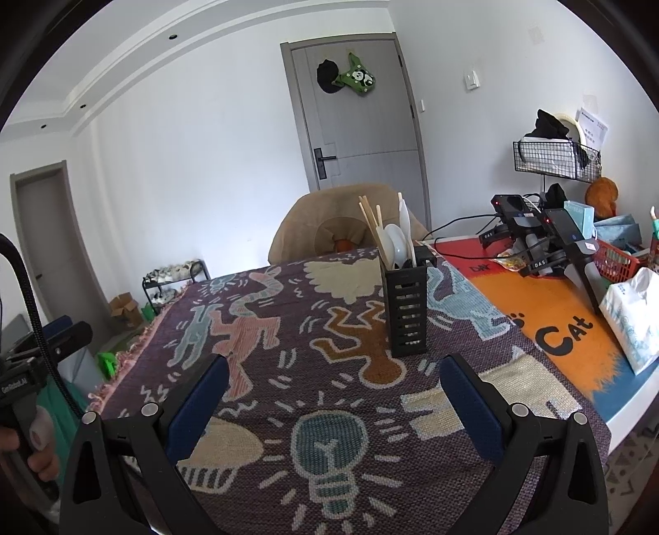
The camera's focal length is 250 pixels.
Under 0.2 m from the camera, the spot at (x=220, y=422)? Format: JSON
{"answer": false}
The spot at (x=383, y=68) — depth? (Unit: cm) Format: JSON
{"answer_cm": 132.1}
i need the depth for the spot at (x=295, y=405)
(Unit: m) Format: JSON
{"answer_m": 0.263}
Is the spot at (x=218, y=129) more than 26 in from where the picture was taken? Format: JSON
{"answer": true}
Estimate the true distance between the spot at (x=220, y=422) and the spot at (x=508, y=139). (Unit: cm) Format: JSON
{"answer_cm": 117.5}
